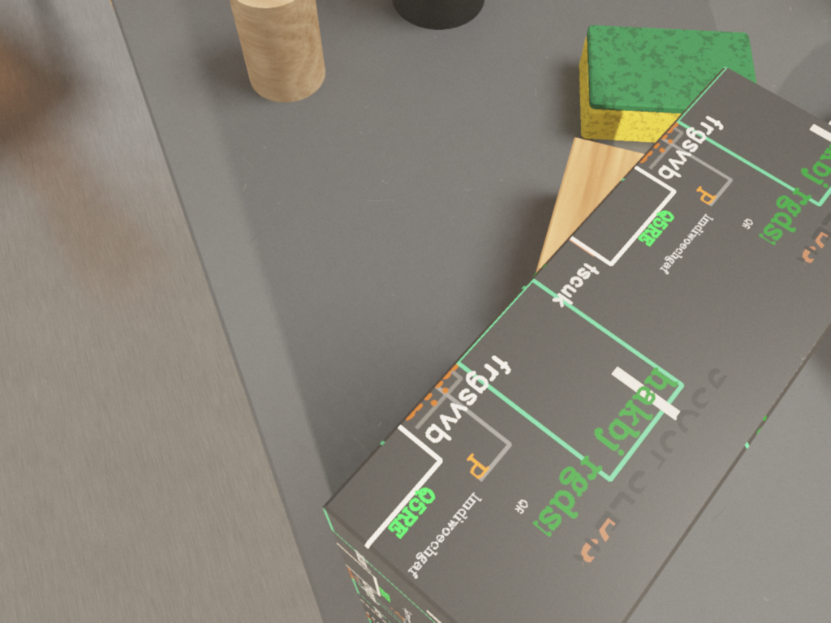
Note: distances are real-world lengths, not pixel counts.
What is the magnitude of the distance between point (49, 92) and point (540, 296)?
1532mm

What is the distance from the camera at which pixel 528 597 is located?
154 mm

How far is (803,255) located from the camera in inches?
7.45

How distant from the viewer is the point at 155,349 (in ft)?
4.089

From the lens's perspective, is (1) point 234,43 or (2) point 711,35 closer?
(2) point 711,35

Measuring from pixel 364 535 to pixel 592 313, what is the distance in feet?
0.230

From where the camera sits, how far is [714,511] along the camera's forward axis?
0.368 m

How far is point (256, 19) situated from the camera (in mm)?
426

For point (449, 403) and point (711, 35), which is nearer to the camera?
point (449, 403)

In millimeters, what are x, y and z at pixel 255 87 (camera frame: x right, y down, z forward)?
(-95, -133, 481)

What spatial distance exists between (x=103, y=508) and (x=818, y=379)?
99.9cm

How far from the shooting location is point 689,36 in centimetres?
46.2

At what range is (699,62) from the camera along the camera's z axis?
1.485ft

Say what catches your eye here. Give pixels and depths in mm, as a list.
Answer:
- sponge (651, 76): 448 mm

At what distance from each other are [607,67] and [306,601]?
850 mm

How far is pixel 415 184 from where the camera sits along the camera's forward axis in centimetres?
45.3

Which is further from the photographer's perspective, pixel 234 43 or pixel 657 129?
pixel 234 43

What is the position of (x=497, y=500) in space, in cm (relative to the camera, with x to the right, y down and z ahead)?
(1.7, 3.8, 16.3)
